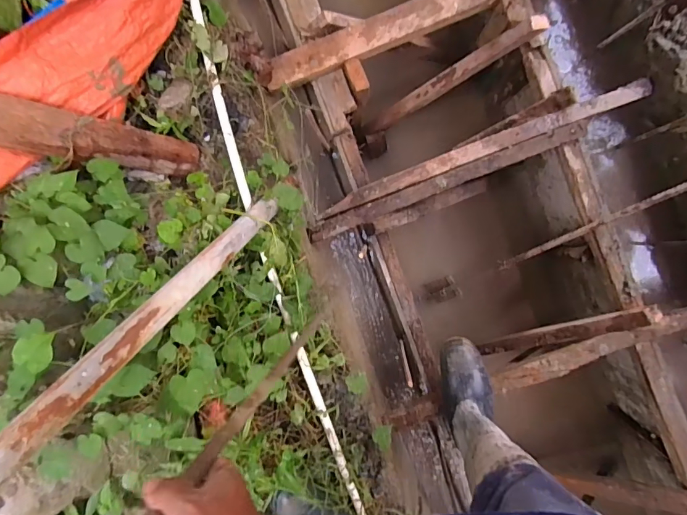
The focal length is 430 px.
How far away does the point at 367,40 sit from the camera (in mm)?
1105

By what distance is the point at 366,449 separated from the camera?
41.37 inches

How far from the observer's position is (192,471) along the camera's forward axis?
408 mm

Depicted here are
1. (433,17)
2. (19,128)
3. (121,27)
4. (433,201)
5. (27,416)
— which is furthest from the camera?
(433,201)

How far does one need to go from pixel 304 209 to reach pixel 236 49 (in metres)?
0.437

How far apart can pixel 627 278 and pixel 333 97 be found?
917 millimetres

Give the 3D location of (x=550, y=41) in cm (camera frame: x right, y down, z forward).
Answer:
(57.3, -59.7, 117.7)

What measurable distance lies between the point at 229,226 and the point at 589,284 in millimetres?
1095

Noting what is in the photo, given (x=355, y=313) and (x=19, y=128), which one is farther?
(x=355, y=313)

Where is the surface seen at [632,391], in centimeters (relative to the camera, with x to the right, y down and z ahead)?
(90.7, 42.1, 135.2)

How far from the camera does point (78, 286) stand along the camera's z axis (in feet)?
2.364

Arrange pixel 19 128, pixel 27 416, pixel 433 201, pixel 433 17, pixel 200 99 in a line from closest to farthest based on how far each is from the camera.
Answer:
pixel 27 416
pixel 19 128
pixel 200 99
pixel 433 17
pixel 433 201

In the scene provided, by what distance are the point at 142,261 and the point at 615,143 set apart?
49.62 inches

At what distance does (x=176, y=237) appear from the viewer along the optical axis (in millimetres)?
849

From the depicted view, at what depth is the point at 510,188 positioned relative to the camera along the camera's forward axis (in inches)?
62.00

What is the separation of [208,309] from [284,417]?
0.293 m

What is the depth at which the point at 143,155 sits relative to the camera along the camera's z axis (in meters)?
0.915

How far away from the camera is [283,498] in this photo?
94.2cm

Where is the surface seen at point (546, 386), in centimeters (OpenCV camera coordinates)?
(81.1, 51.4, 172.6)

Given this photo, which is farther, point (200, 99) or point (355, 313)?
point (355, 313)

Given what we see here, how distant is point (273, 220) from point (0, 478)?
2.103ft

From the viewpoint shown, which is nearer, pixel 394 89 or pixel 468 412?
pixel 468 412

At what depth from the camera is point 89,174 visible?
807mm
